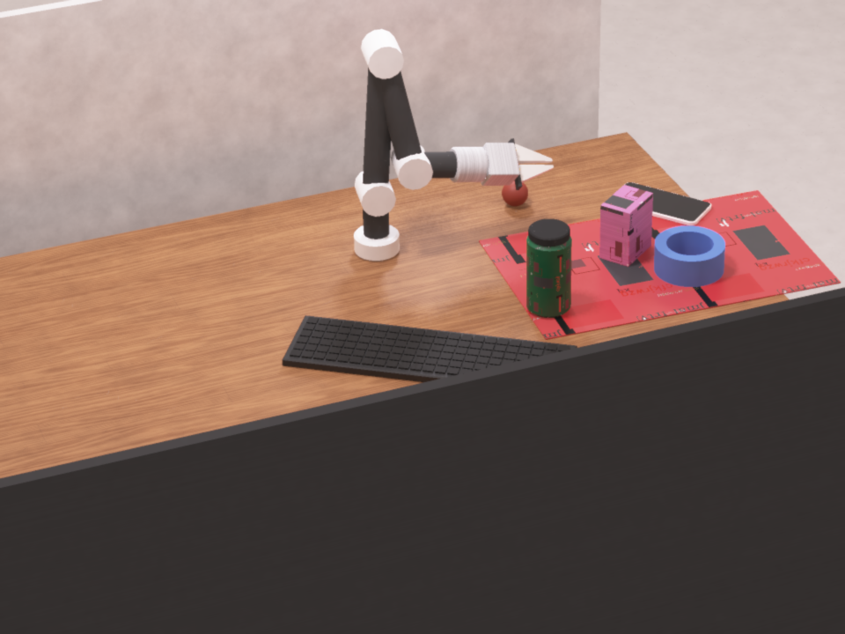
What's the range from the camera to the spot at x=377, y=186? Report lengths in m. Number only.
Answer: 3.99
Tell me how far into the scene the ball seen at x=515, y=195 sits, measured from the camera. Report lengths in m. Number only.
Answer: 4.17
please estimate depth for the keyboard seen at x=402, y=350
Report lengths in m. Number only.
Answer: 3.80
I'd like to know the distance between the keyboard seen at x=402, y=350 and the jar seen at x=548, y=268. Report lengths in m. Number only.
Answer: 0.26
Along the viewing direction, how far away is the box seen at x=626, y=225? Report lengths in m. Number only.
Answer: 3.98
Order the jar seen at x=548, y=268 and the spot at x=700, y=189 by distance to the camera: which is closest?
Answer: jar seen at x=548, y=268
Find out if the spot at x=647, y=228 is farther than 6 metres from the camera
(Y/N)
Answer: N
